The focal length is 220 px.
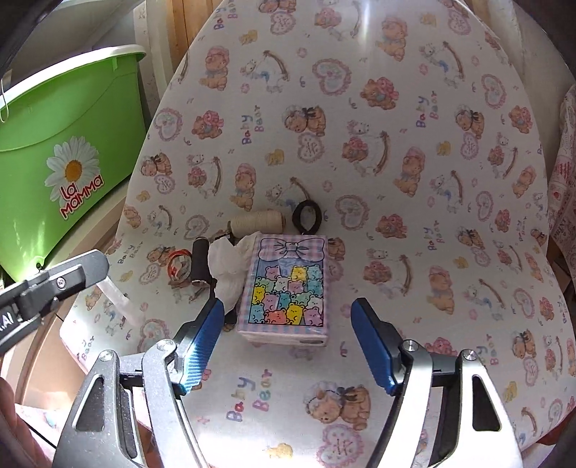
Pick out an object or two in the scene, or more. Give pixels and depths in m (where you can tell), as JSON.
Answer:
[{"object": "table", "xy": [414, 252], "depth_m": 0.180}, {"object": "crumpled white tissue", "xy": [224, 274], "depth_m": 0.149}, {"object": "tissue pack", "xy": [286, 287], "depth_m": 0.130}, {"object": "red-and-white ring-like scrap", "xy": [179, 264]}, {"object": "black cylinder", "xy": [199, 262], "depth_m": 0.177}, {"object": "black hair tie", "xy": [305, 215]}]

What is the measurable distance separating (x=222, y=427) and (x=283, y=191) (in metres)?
0.205

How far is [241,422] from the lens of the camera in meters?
0.095

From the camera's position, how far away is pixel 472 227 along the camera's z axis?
0.187 m

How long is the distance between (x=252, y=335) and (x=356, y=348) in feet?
0.217

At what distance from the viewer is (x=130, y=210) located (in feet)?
0.766

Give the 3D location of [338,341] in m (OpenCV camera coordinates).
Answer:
(0.033, 0.064, 0.131)

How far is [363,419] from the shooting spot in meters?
0.090

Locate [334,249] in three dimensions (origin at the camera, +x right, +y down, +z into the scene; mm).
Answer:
(41, 6, 193)

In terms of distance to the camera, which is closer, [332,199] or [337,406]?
[337,406]

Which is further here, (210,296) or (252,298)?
(210,296)

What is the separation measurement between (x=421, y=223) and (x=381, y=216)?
46 mm

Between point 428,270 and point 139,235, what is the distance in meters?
0.325

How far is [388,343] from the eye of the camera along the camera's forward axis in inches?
2.92

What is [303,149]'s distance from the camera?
0.635 feet

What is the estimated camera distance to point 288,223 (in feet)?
0.715

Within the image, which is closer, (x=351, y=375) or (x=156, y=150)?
(x=351, y=375)

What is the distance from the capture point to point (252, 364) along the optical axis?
124mm
